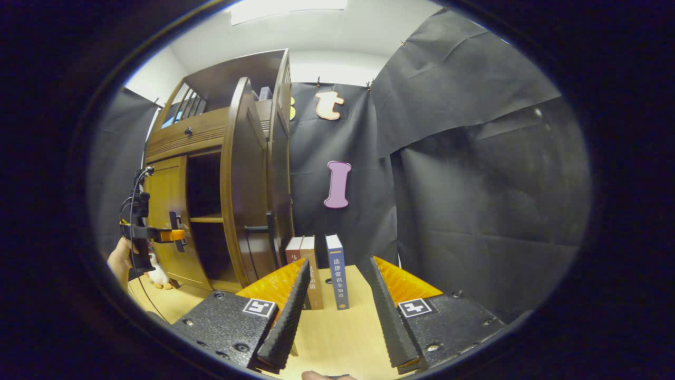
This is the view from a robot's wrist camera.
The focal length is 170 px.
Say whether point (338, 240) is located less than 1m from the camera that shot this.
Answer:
yes
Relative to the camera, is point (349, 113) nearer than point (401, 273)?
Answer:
no
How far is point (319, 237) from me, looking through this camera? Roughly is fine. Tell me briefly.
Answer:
Depth: 1.08m.
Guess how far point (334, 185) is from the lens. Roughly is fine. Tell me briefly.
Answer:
Close to 1.08m.
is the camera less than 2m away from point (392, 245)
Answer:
yes
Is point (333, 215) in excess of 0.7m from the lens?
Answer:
yes
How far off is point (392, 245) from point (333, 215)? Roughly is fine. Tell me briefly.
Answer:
Around 0.49m, point to point.
